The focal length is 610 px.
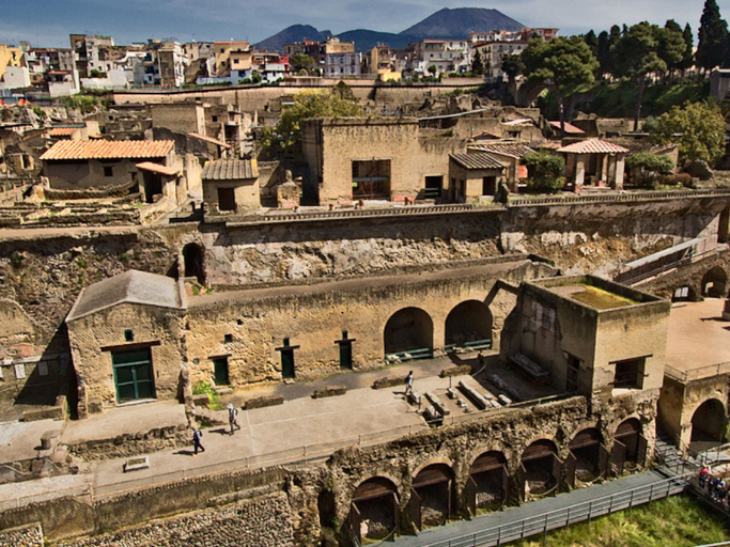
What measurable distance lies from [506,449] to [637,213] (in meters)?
20.0

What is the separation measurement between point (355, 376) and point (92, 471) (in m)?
9.66

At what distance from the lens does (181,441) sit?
1826 cm

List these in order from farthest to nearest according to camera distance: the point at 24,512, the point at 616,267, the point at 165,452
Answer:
1. the point at 616,267
2. the point at 165,452
3. the point at 24,512

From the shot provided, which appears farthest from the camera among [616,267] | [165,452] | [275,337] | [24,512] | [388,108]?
[388,108]

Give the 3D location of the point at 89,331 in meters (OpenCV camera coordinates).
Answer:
(-8.60, 1.82, 19.33)

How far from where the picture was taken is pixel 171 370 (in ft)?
66.6

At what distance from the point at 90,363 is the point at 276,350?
6293 mm

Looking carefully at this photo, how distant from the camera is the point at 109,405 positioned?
20.0m

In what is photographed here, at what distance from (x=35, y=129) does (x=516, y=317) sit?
1774 inches

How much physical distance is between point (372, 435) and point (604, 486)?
850 centimetres

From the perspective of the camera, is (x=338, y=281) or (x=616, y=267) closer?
(x=338, y=281)

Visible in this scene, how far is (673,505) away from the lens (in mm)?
19659

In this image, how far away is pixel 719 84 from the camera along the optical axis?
60.6 m

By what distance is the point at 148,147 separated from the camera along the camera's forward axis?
32.1 metres

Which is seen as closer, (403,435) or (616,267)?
(403,435)

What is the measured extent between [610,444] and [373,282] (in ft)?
34.1

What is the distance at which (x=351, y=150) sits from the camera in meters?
33.0

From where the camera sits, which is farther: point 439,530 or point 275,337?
point 275,337

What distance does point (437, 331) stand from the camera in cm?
2467

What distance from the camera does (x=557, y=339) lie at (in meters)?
21.7

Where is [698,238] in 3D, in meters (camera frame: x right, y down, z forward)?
(19.42, -2.02, 35.24)

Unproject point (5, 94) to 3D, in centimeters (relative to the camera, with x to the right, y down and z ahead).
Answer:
(-4202, -2096, 7277)
